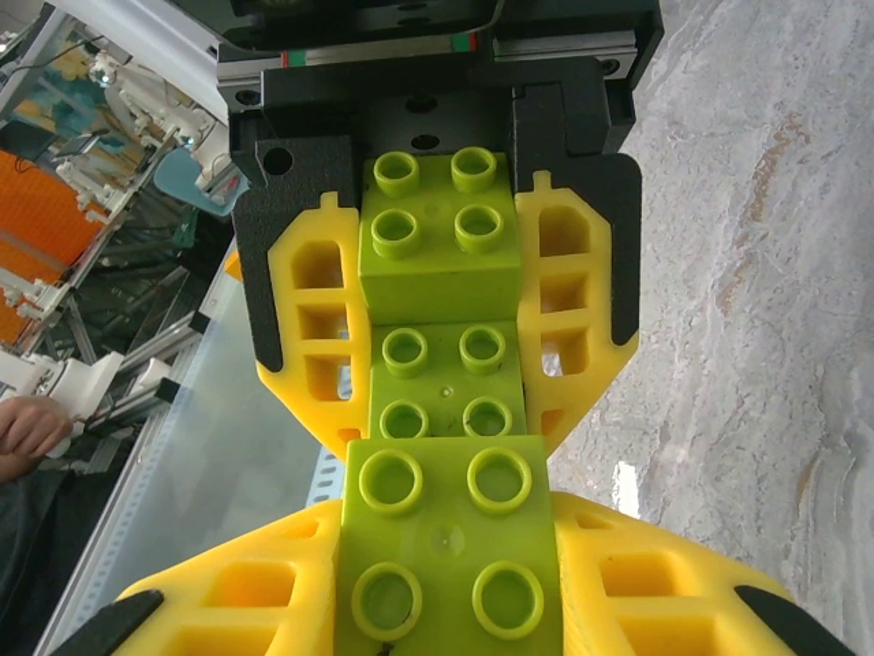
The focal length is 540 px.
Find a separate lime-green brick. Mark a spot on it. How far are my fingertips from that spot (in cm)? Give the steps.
Where the fingertips would meet: pixel (444, 530), depth: about 9.3 cm
Separate lime-green brick: pixel (447, 567), depth: about 7.4 cm
Forward = object depth - fingertip depth = 7.4 - 9.3 = -1.9 cm
Right of the fingertips: about 0.0 cm
Down from the fingertips: about -0.2 cm
Distance = sqrt(forward^2 + right^2 + down^2) = sqrt((-1.9)^2 + 0.0^2 + (-0.2)^2) = 1.9 cm
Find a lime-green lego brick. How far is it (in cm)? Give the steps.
Pixel: (439, 388)
Edges: (371, 383), (521, 377)
Size in the image = sqrt((521 - 371)^2 + (383 - 377)^2) = 150 px
Real size: about 3.0 cm
Depth = focal length * real size / size in the image = 540 * 3.0 / 150 = 10.8 cm
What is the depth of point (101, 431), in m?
0.88
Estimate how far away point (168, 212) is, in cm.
349.8
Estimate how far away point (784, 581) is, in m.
0.06
